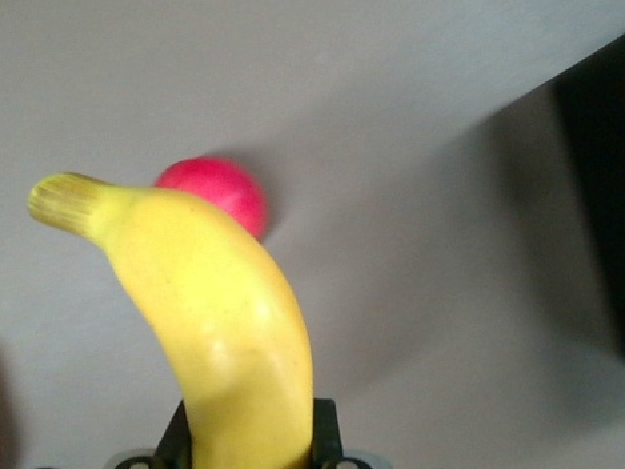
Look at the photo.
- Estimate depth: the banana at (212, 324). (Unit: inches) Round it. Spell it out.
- five inches
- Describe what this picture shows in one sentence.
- A yellow banana is held between dark gripper fingers above a plain grey surface, with a round pinkish-red object partly hidden behind it and a black object at the right edge.
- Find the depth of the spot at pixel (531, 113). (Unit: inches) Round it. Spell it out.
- fifteen inches
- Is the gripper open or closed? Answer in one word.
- Closed
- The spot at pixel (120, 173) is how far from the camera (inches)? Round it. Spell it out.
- fourteen inches
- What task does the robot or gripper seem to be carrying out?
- It seems to be picking up or moving a banana.
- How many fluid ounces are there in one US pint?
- 16 fluid ounces
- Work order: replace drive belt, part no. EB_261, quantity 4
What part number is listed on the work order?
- EB_261
